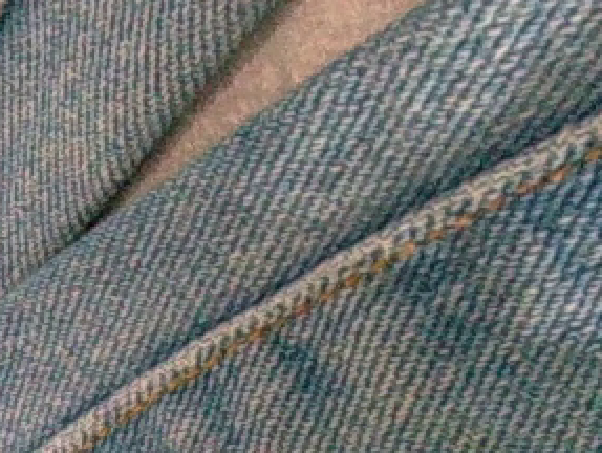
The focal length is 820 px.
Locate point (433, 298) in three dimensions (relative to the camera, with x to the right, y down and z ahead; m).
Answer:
(0.011, 0.006, 0.070)

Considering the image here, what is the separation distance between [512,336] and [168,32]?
4.1 centimetres

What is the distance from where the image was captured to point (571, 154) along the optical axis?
2.47 inches

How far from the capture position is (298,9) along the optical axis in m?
0.07

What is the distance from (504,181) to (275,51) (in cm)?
2.4

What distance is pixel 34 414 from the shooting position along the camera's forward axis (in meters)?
0.09

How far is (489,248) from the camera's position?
0.07 m

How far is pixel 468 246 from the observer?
0.07 m

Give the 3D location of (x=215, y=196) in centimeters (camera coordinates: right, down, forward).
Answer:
(-0.8, -0.3, 7.8)

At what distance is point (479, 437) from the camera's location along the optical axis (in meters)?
0.07

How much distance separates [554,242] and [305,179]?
0.073ft

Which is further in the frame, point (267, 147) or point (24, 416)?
point (24, 416)

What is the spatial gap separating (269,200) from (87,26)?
0.03 meters

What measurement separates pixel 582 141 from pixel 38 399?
0.213 ft

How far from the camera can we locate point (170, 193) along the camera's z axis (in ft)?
0.26

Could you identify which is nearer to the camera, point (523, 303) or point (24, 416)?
point (523, 303)

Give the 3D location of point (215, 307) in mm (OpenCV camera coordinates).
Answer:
(-8, 8, 81)

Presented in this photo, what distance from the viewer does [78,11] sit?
3.21 inches

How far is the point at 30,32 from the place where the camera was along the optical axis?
0.281 ft

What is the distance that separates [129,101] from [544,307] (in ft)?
0.14
